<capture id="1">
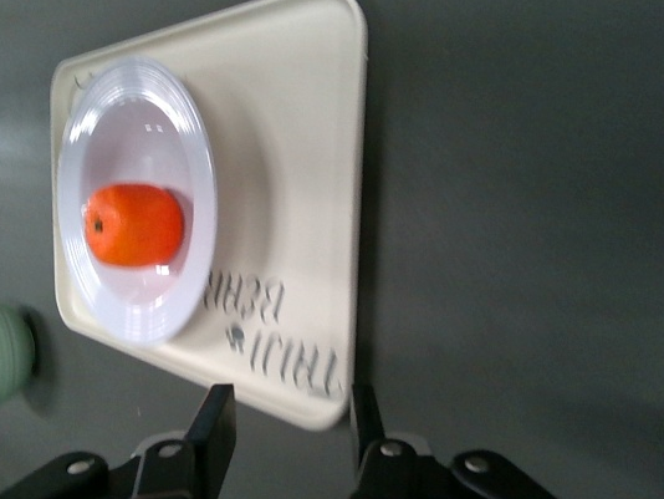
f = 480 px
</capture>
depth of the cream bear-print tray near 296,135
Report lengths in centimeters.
30.6 centimeters

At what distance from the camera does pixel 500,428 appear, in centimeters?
24.4 centimeters

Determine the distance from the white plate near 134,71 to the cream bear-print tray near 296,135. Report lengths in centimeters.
15.5 centimeters

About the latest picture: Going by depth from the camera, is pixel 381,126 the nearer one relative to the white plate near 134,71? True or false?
true

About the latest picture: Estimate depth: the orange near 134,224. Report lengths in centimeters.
33.8 centimeters

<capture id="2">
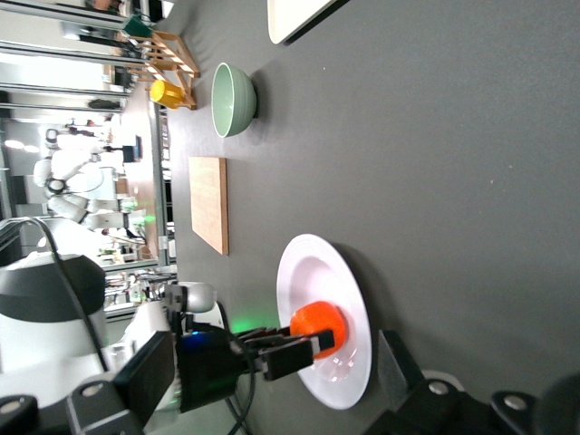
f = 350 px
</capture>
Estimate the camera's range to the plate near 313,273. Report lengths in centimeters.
48.2 centimeters

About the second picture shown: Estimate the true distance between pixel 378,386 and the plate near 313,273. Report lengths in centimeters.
16.0 centimeters

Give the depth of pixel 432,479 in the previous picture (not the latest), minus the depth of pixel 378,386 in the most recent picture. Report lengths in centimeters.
-29.2 centimeters

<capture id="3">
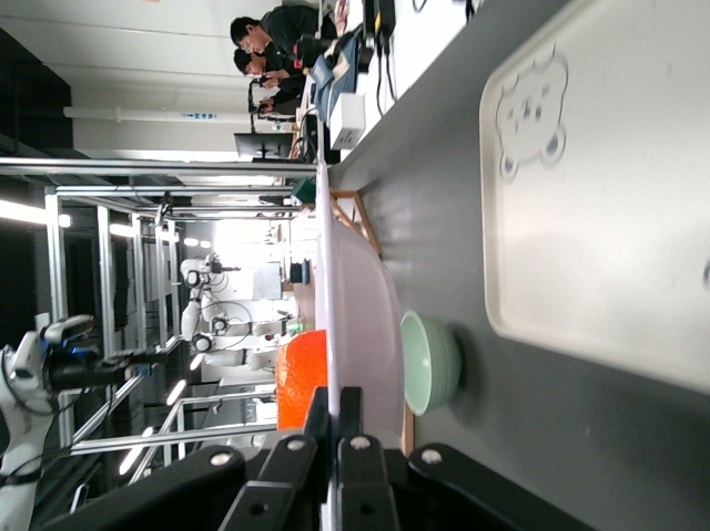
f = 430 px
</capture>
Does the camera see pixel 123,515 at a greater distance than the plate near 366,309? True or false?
false

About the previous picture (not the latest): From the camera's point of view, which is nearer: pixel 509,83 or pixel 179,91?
pixel 509,83

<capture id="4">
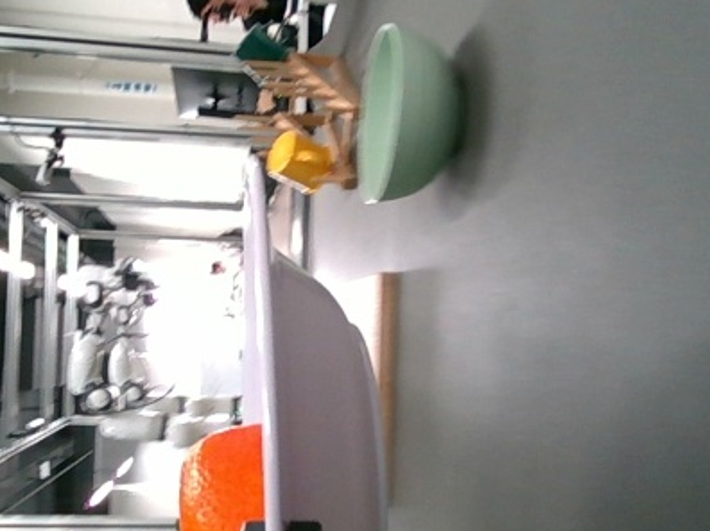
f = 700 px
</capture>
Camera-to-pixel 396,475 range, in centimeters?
65.0 centimeters

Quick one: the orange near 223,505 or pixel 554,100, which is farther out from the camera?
pixel 554,100

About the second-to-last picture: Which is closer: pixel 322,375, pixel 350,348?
pixel 350,348

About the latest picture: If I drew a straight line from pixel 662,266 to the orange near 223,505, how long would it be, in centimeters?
18.8 centimeters

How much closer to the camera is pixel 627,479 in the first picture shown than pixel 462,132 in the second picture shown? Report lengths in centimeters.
7.4 centimeters

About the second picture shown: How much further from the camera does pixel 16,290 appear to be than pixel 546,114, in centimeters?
8.7 centimeters

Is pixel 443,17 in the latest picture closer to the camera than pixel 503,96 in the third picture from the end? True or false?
false

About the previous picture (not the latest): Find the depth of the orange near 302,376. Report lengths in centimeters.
20.5 centimeters

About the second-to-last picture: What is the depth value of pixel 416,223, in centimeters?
70.9 centimeters

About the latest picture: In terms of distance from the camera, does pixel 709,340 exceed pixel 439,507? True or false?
false

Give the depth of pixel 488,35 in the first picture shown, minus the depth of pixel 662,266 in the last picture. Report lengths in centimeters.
-3.7 centimeters

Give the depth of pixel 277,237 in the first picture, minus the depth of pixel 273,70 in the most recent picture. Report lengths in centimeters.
-80.7 centimeters

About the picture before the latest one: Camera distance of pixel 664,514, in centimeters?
26.9 centimeters

